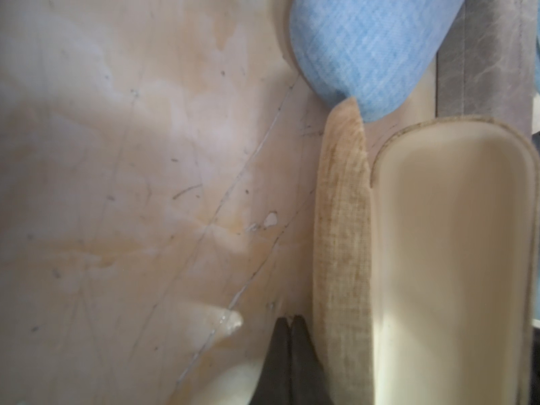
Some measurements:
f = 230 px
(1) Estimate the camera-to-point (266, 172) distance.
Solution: Approximately 3.8 inches
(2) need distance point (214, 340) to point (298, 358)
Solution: Approximately 1.4 inches
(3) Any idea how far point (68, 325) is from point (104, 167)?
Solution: Approximately 1.7 inches
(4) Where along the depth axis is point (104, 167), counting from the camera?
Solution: Approximately 2.9 inches
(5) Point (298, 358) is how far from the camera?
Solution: Approximately 2.8 inches
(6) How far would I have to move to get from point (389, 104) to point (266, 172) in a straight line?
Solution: Approximately 2.2 inches
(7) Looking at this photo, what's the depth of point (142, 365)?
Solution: Approximately 3.2 inches
